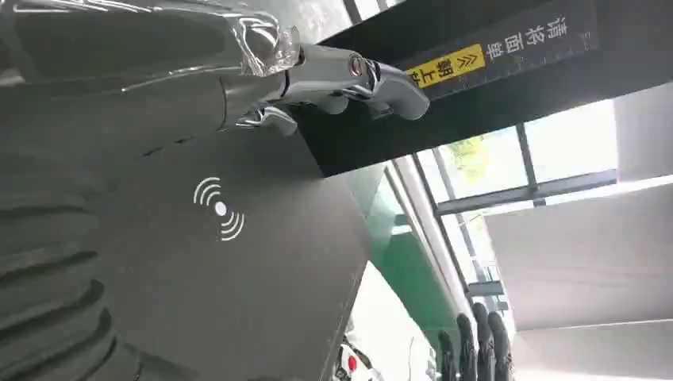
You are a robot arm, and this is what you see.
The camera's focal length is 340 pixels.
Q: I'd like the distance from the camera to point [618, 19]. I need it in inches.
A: Around 10.3 inches.
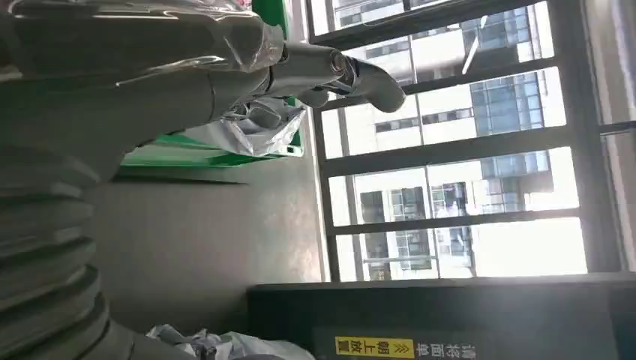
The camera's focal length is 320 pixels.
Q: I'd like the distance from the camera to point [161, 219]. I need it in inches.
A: Around 13.3 inches.
